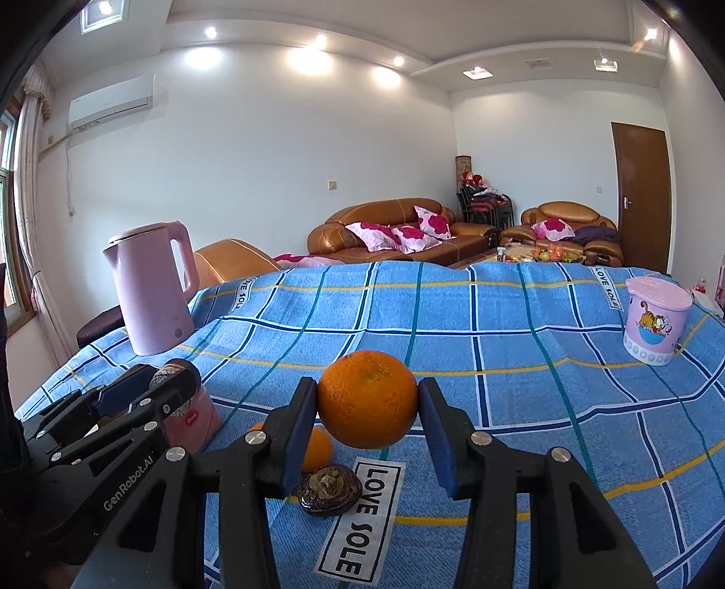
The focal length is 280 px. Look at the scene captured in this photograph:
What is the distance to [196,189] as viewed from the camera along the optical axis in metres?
1.790

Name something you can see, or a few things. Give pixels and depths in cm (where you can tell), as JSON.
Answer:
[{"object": "dark brown wrinkled fruit", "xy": [330, 489], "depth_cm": 14.3}, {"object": "pink cartoon cup", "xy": [654, 326]}]

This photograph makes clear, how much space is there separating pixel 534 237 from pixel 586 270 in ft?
9.441

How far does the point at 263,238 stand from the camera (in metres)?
2.303

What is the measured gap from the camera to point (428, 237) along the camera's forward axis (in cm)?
257.8

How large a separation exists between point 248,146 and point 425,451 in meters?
2.600

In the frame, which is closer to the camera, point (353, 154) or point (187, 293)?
point (187, 293)

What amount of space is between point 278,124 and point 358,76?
51.65 inches

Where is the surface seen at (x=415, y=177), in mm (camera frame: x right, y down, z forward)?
(660, -1774, 3325)

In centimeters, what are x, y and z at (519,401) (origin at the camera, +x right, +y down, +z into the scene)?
(13.4, 7.8, 20.8)

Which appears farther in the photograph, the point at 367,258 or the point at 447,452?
the point at 367,258

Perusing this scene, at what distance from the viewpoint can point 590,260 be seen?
80.88 inches

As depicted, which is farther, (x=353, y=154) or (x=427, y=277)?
(x=353, y=154)

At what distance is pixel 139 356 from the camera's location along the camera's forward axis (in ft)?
1.208

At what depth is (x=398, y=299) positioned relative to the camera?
38.4cm

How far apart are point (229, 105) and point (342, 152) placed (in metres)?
1.306

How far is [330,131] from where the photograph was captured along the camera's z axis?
7.981 ft

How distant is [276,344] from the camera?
365 millimetres
